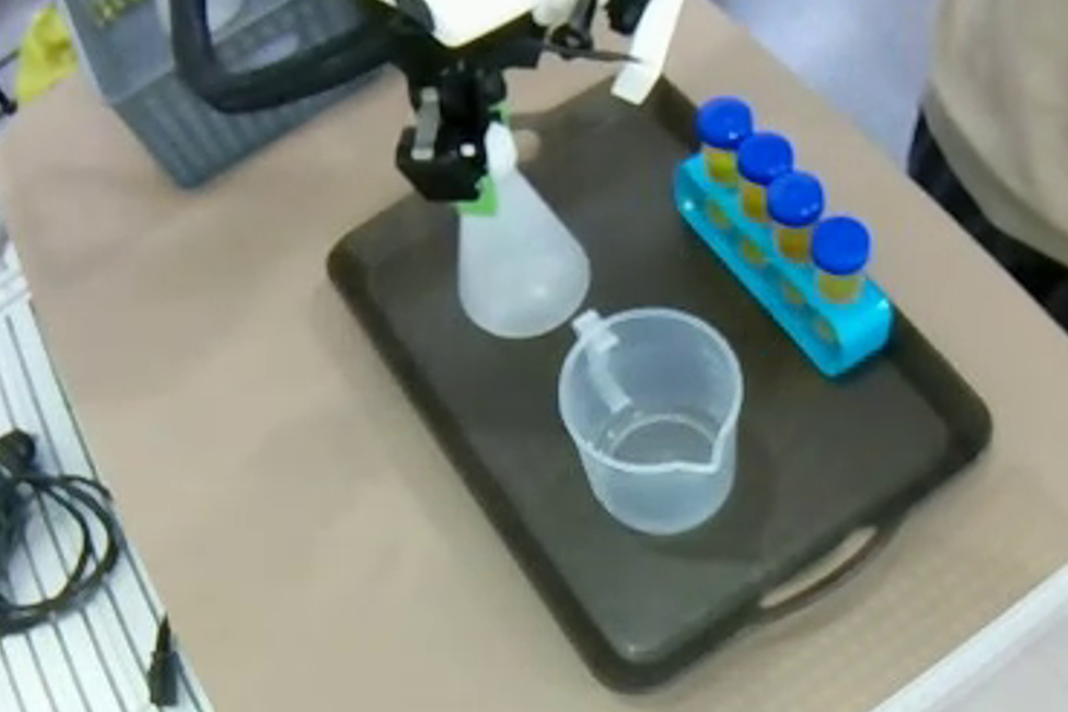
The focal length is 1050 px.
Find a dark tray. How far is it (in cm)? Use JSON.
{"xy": [849, 452], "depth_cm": 63.6}
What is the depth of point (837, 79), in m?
1.885
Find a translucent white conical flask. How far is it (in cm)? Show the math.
Location: (525, 273)
Opposite edges: (459, 269), (552, 210)
Size in the image = sqrt((552 - 459)^2 + (269 - 210)^2) = 110 px
True size ≈ 6.7 cm
Distance = focal length * true size / size in the image = 1050 * 6.7 / 110 = 64.0 cm
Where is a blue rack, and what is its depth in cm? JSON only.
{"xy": [835, 331], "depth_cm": 61.1}
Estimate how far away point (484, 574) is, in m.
0.643
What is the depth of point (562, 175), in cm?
74.3
